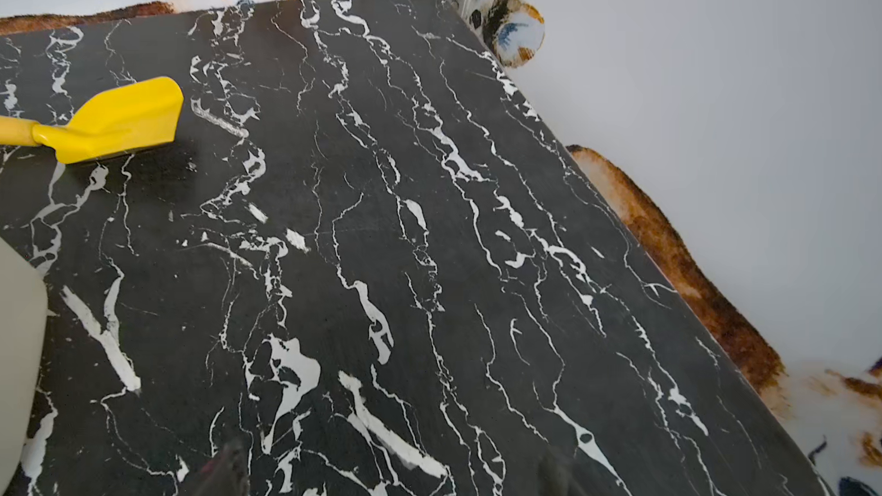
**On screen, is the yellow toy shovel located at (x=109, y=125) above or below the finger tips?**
above

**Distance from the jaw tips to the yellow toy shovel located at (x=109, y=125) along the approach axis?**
0.212 meters

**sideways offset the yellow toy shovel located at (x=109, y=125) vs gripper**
0.204 meters left

